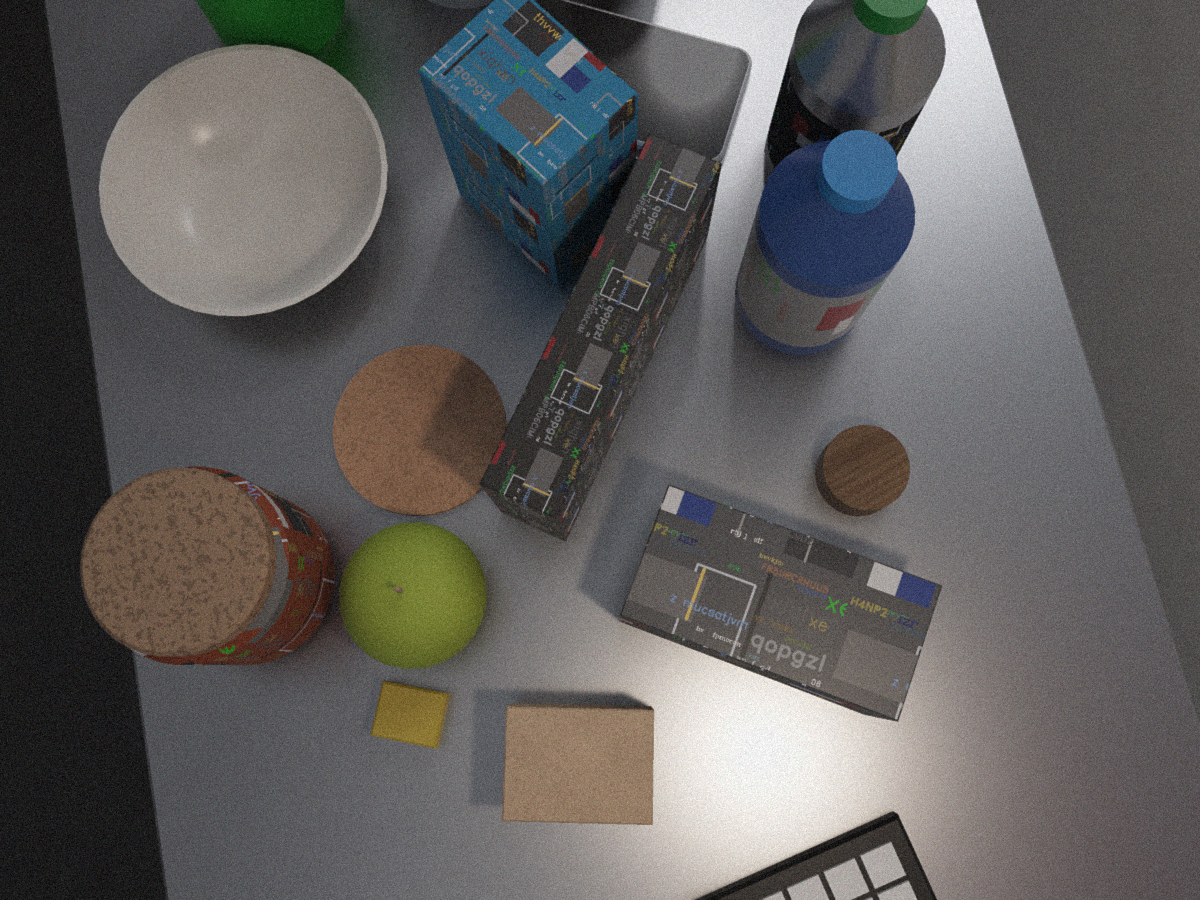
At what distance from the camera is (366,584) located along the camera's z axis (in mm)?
525

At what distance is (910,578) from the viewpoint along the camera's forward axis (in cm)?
51.0

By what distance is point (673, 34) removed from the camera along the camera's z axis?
0.631m

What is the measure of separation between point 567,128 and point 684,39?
0.179 metres

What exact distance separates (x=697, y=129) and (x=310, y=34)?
21.8 centimetres

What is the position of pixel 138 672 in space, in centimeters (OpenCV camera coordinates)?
(-23.4, 11.3, 58.1)

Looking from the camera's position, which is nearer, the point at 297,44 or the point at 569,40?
the point at 569,40

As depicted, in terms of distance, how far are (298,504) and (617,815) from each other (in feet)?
0.749

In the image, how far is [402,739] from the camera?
1.830 feet

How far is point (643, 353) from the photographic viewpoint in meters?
0.553

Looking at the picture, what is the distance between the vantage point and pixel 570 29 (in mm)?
633

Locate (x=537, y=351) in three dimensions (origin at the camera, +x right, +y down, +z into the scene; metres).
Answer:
(-0.033, -0.052, 0.608)

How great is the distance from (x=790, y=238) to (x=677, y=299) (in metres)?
0.120

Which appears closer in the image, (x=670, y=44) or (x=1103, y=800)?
(x=1103, y=800)

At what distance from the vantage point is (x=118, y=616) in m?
0.478

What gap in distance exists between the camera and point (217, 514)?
485 mm
